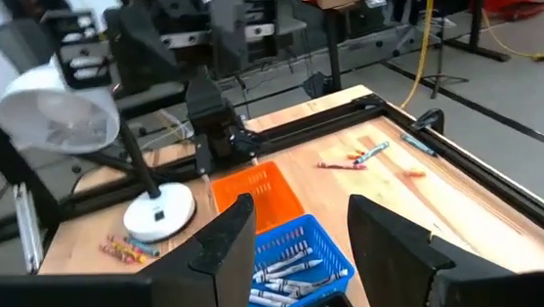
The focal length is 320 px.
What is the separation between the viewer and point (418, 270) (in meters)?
0.06

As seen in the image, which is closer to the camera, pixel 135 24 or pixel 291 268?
pixel 135 24

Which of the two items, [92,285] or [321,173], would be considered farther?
[321,173]

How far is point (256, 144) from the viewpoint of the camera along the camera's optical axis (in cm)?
68.7

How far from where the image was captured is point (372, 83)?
2792mm

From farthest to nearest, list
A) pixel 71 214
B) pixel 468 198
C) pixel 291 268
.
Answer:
pixel 71 214 > pixel 468 198 > pixel 291 268

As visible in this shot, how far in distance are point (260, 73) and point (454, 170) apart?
3.22 m

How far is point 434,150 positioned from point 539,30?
3.47m

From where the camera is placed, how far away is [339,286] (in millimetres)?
340

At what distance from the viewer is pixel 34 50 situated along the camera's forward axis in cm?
236.6

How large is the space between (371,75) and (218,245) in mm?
3109

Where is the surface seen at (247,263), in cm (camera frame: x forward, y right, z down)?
(8.6, -0.7, 3.0)

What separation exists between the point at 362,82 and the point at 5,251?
8.996 ft

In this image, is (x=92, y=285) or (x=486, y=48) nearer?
(x=92, y=285)

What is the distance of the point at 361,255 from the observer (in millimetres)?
91

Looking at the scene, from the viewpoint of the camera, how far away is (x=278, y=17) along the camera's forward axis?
0.29 metres

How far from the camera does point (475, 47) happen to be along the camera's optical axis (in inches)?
113.91

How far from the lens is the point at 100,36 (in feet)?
0.79

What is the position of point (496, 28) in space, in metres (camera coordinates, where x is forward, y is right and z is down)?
(3.207, 2.323, -1.288)

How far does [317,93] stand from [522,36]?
79.86 inches

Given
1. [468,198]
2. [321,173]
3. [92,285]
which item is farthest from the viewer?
[321,173]

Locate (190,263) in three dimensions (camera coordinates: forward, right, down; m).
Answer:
(0.060, -0.015, 0.021)

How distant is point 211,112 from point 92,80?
33.6 cm
